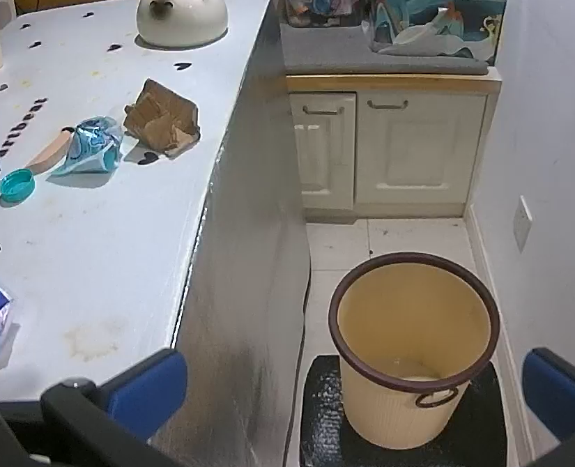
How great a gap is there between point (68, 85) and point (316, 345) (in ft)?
2.739

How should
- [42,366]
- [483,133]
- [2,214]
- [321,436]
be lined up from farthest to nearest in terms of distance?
[483,133] > [321,436] > [2,214] > [42,366]

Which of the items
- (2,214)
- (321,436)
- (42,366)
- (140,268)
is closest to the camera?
(42,366)

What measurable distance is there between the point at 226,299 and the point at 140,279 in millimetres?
140

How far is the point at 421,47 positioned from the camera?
3.971 feet

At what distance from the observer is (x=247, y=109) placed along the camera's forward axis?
2.502ft

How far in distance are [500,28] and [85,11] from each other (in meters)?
1.023

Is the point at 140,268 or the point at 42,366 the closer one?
the point at 42,366

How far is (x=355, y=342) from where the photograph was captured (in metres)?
0.859

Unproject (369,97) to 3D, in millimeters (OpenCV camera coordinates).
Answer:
(202, -344, 1275)

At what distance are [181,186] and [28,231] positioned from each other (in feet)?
0.625

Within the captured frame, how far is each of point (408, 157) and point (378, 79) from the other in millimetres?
270

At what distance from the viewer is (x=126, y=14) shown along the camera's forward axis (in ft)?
3.398

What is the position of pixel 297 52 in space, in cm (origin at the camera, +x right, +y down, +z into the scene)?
(1.9, -46.3, 127.9)

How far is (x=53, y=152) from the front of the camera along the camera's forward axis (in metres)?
0.634

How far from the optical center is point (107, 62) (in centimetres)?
85.6

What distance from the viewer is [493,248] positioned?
1290 millimetres

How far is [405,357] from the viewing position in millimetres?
909

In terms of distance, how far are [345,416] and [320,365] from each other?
118 mm

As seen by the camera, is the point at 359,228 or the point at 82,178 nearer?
the point at 82,178

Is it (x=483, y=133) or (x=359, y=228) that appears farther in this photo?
(x=359, y=228)

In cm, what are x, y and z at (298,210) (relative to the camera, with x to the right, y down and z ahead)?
(2.6, -5.4, 124.7)

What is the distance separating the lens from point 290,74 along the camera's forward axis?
4.056 ft
